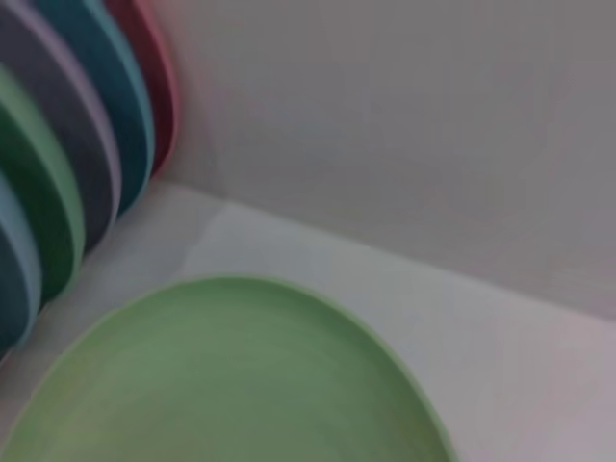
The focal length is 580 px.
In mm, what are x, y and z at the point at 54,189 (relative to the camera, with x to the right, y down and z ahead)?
(-124, -21, 280)

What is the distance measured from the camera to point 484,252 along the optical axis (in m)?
0.361

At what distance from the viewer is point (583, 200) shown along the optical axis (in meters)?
0.310

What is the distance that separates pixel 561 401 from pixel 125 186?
0.937 ft

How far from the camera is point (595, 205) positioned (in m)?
0.309

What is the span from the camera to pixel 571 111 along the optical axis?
282mm

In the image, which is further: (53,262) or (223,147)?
(223,147)

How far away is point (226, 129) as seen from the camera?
0.378m

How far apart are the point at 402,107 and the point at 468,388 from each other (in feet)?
0.544

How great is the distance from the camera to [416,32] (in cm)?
28.8

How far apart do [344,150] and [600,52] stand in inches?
5.73

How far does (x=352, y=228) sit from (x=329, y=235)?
2.0cm

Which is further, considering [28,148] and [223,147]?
[223,147]

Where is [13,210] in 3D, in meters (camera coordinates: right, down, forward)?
(-0.136, -0.010, 0.266)

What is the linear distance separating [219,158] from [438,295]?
0.172m

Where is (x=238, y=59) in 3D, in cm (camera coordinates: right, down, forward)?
(-4.4, -10.0, 33.9)

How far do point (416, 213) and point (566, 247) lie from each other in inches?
3.43

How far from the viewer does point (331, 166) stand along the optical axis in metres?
0.364

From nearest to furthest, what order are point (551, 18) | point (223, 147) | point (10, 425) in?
1. point (551, 18)
2. point (10, 425)
3. point (223, 147)

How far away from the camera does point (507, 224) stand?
13.41 inches

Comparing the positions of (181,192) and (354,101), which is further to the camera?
(181,192)

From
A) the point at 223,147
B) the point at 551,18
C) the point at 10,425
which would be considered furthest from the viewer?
the point at 223,147

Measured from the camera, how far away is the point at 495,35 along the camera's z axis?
27.4cm
